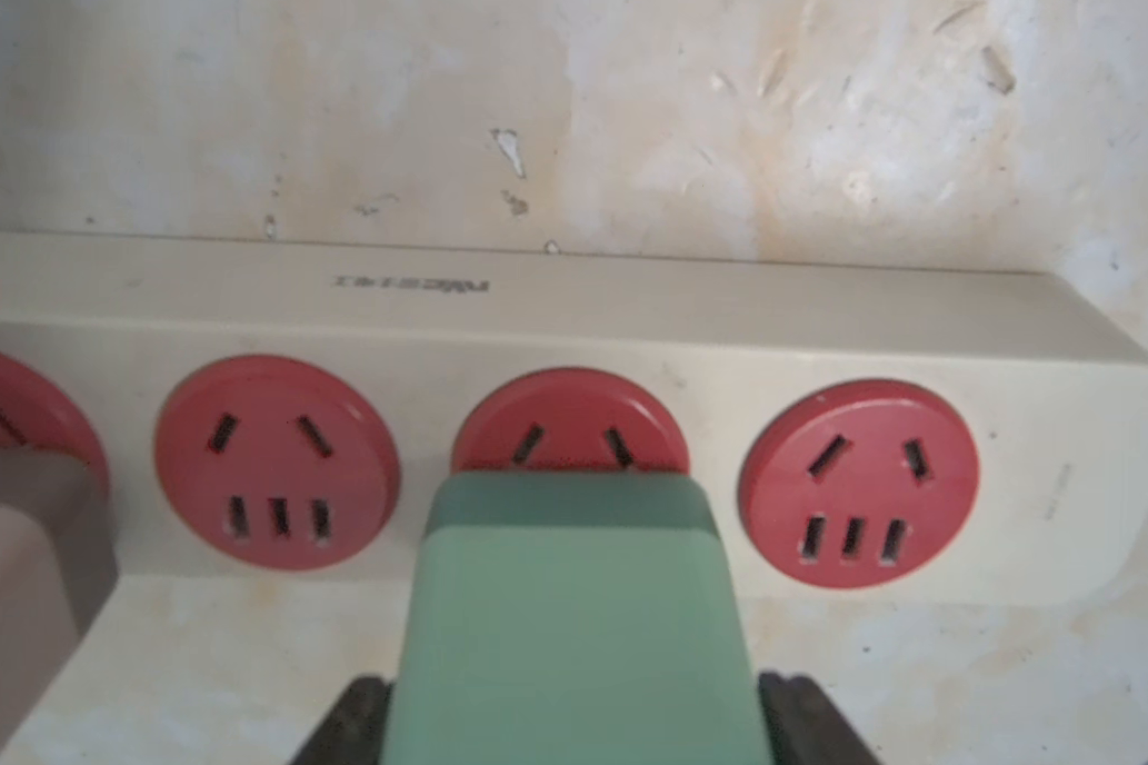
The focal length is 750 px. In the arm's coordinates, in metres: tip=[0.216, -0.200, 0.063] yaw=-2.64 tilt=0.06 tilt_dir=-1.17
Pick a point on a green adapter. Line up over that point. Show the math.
Green adapter: at (576, 641)
Going straight down, the gripper lands at: (560, 430)
Gap right in the image ≈ 0.001 m
Gap up in the image ≈ 0.015 m (as if seen from straight overhead; perspective puts the point's pixel below the landing spot)
Image right, in the arm's axes = (cos(yaw), sin(yaw)) = (cos(-2.64), sin(-2.64)) = (-0.877, -0.481)
Image up, in the arm's axes = (-sin(yaw), cos(yaw)) = (0.481, -0.877)
Move = gap right * image right + gap up * image up = 0.001 * (-0.877, -0.481) + 0.015 * (0.481, -0.877) = (0.006, -0.014) m
New position = tip + move = (0.216, -0.200) + (0.006, -0.014) = (0.222, -0.214) m
Distance to move = sqrt(0.006^2 + (-0.014)^2) = 0.015 m
Lined up before the move (within 0.02 m)? 0.015 < 0.02, so yes
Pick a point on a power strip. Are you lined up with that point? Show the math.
Power strip: at (624, 307)
Going straight down, the gripper lands at: (560, 430)
Gap right in the image ≈ 0.010 m
Gap up in the image ≈ 0.035 m
Image right, in the arm's axes = (cos(yaw), sin(yaw)) = (cos(-2.64), sin(-2.64)) = (-0.877, -0.481)
Image up, in the arm's axes = (-sin(yaw), cos(yaw)) = (0.481, -0.877)
Move = gap right * image right + gap up * image up = 0.010 * (-0.877, -0.481) + 0.035 * (0.481, -0.877) = (0.008, -0.036) m
New position = tip + move = (0.216, -0.200) + (0.008, -0.036) = (0.224, -0.236) m
Distance to move = sqrt(0.008^2 + (-0.036)^2) = 0.037 m
Lined up (within 0.02 m)? 0.037 >= 0.02, so no
